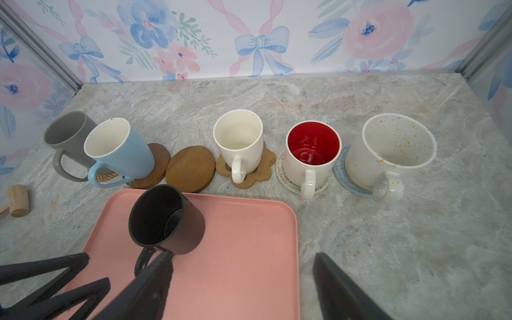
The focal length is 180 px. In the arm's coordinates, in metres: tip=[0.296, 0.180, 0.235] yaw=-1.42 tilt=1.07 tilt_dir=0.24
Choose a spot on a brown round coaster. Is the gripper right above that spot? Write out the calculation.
Brown round coaster: pixel (191, 167)
Going straight down, the gripper lands at: (261, 279)
Gap right in the picture ~ -0.139 m
Gap up in the picture ~ 0.192 m
Picture right, in the arm's axes = (cos(yaw), sin(yaw)) = (cos(-1.42), sin(-1.42)) = (0.150, -0.989)
Picture up, in the arm's axes = (-sin(yaw), cos(yaw)) = (0.989, 0.150)
Move = gap right * picture right + gap up * picture up = -0.139 * (0.150, -0.989) + 0.192 * (0.989, 0.150) = (0.169, 0.166) m
Goal = tip + move = (0.296, 0.180) + (0.169, 0.166) = (0.465, 0.346) m
Length of the move = sqrt(0.169**2 + 0.166**2) = 0.237 m
Lined up (within 0.02 m)? 0.237 >= 0.02, so no
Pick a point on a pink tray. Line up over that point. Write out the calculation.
Pink tray: pixel (235, 279)
Going straight down, the gripper lands at: (261, 279)
Gap right in the picture ~ -0.040 m
Gap up in the picture ~ 0.000 m
Picture right, in the arm's axes = (cos(yaw), sin(yaw)) = (cos(-1.42), sin(-1.42)) = (0.150, -0.989)
Picture up, in the arm's axes = (-sin(yaw), cos(yaw)) = (0.989, 0.150)
Move = gap right * picture right + gap up * picture up = -0.040 * (0.150, -0.989) + 0.000 * (0.989, 0.150) = (-0.006, 0.040) m
Goal = tip + move = (0.296, 0.180) + (-0.006, 0.040) = (0.290, 0.220) m
Length of the move = sqrt((-0.006)**2 + 0.040**2) = 0.040 m
Lined up before the move (within 0.02 m)? 0.040 >= 0.02, so no
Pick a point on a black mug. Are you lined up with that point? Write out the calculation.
Black mug: pixel (166, 222)
Going straight down, the gripper lands at: (261, 279)
Gap right in the picture ~ -0.168 m
Gap up in the picture ~ 0.084 m
Picture right, in the arm's axes = (cos(yaw), sin(yaw)) = (cos(-1.42), sin(-1.42)) = (0.150, -0.989)
Picture up, in the arm's axes = (-sin(yaw), cos(yaw)) = (0.989, 0.150)
Move = gap right * picture right + gap up * picture up = -0.168 * (0.150, -0.989) + 0.084 * (0.989, 0.150) = (0.058, 0.179) m
Goal = tip + move = (0.296, 0.180) + (0.058, 0.179) = (0.354, 0.359) m
Length of the move = sqrt(0.058**2 + 0.179**2) = 0.188 m
Lined up (within 0.02 m)? 0.188 >= 0.02, so no
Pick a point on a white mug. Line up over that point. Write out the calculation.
White mug: pixel (393, 148)
Going straight down, the gripper lands at: (261, 279)
Gap right in the picture ~ 0.238 m
Gap up in the picture ~ 0.173 m
Picture right, in the arm's axes = (cos(yaw), sin(yaw)) = (cos(-1.42), sin(-1.42)) = (0.150, -0.989)
Picture up, in the arm's axes = (-sin(yaw), cos(yaw)) = (0.989, 0.150)
Move = gap right * picture right + gap up * picture up = 0.238 * (0.150, -0.989) + 0.173 * (0.989, 0.150) = (0.207, -0.209) m
Goal = tip + move = (0.296, 0.180) + (0.207, -0.209) = (0.503, -0.029) m
Length of the move = sqrt(0.207**2 + (-0.209)**2) = 0.294 m
Lined up before the move (within 0.02 m)? 0.294 >= 0.02, so no
